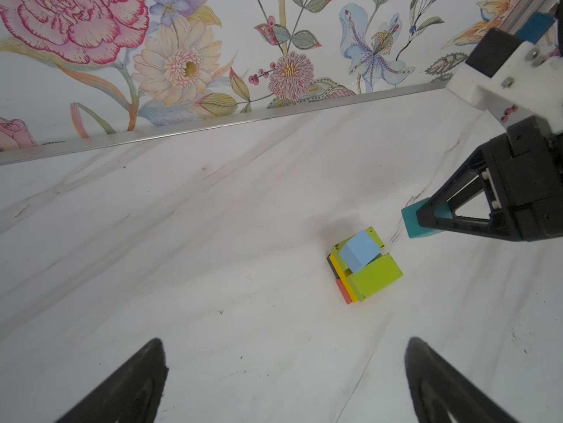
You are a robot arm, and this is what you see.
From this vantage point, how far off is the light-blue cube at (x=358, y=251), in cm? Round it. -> 27
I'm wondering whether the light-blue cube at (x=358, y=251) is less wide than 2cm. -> No
